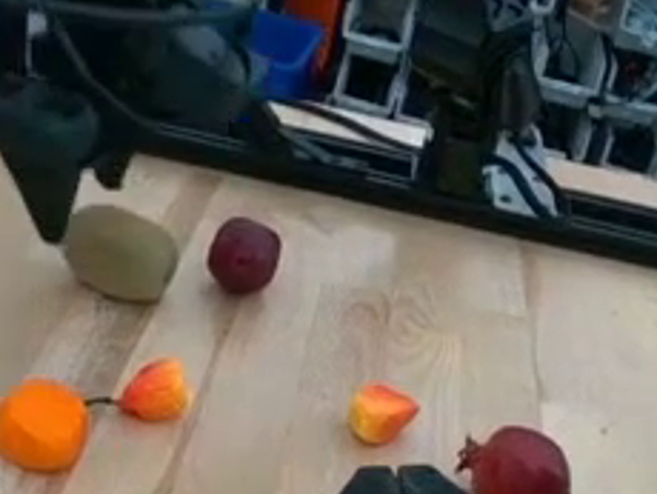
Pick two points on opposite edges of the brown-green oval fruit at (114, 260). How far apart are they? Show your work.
Real span ≈ 4.9 cm
Endpoints: (100, 289), (138, 215)
Apparent span = sqrt((138 - 100)^2 + (289 - 215)^2) = 83 px
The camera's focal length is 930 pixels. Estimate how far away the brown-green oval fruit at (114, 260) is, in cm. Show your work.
Depth = focal length * real span / apparent span = 930 * 4.9 / 83 = 54.9 cm
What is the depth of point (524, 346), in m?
0.59
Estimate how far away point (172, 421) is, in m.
0.48
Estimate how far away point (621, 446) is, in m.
0.53
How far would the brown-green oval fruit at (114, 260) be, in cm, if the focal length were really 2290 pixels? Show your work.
Depth = focal length * real span / apparent span = 2290 * 4.9 / 83 = 135.2 cm
